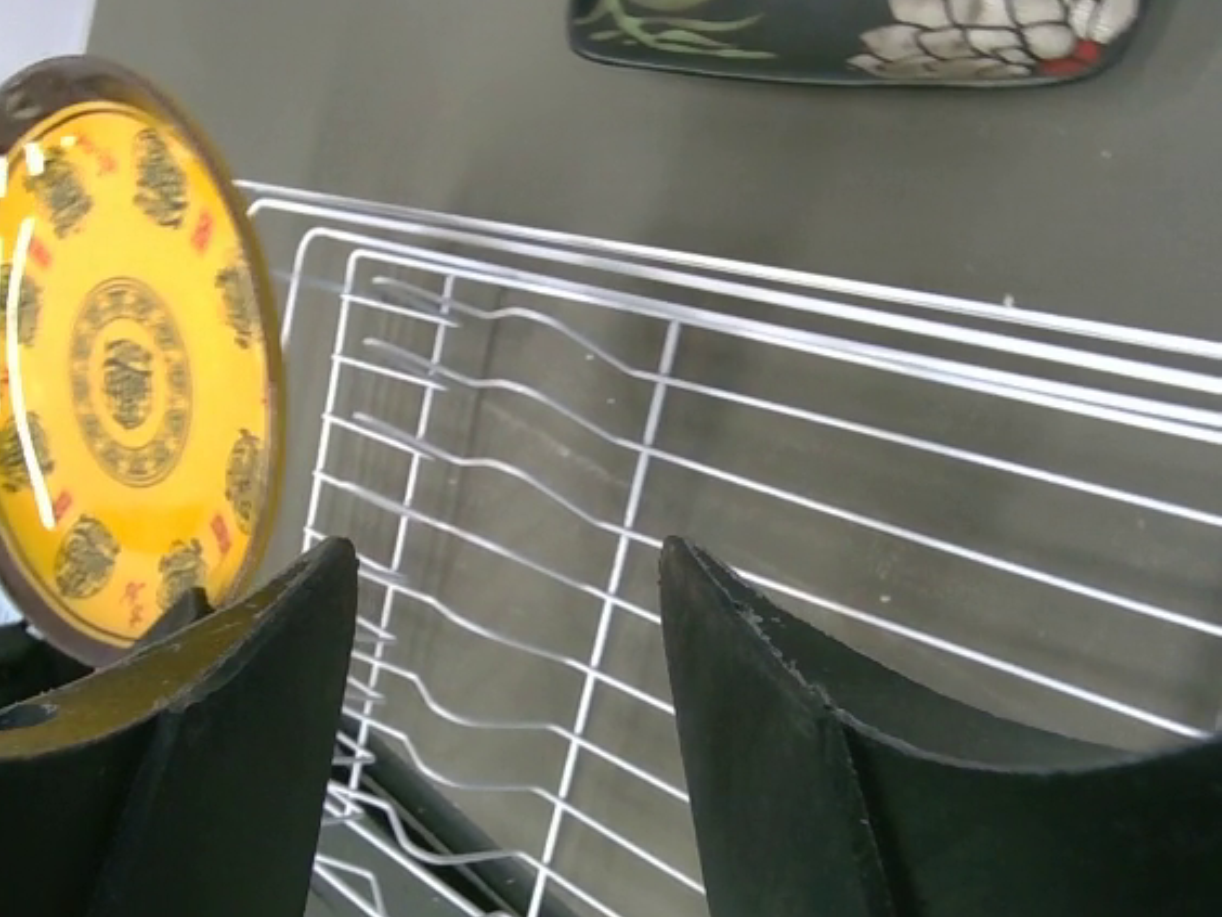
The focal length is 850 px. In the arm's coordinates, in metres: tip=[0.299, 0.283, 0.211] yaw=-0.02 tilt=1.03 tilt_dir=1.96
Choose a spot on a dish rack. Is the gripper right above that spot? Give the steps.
Dish rack: pixel (965, 484)
Where the gripper would land: (806, 510)
Error right in the picture ≈ 0.053 m
Error up in the picture ≈ 0.010 m
Picture right, in the arm's axes = (cos(yaw), sin(yaw)) = (cos(-0.02), sin(-0.02)) = (1.000, -0.020)
Picture up, in the arm's axes = (-sin(yaw), cos(yaw)) = (0.020, 1.000)
Move = error right × picture right + error up × picture up = 0.053 × (1.000, -0.020) + 0.010 × (0.020, 1.000) = (0.053, 0.009) m
Goal = tip + move = (0.299, 0.283) + (0.053, 0.009) = (0.352, 0.292) m
Distance to move = √(0.053² + 0.009²) = 0.054 m
Lined up (within 0.02 m)? 0.054 ≥ 0.02, so no
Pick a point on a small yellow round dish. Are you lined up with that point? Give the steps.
Small yellow round dish: pixel (107, 360)
Where the gripper would land: (806, 510)
Error right in the picture ≈ -0.129 m
Error up in the picture ≈ 0.042 m
Picture right, in the arm's axes = (cos(yaw), sin(yaw)) = (cos(-0.02), sin(-0.02)) = (1.000, -0.020)
Picture up, in the arm's axes = (-sin(yaw), cos(yaw)) = (0.020, 1.000)
Move = error right × picture right + error up × picture up = -0.129 × (1.000, -0.020) + 0.042 × (0.020, 1.000) = (-0.128, 0.045) m
Goal = tip + move = (0.299, 0.283) + (-0.128, 0.045) = (0.171, 0.328) m
Distance to move = √((-0.128)² + 0.045²) = 0.136 m
Lined up (within 0.02 m)? 0.136 ≥ 0.02, so no
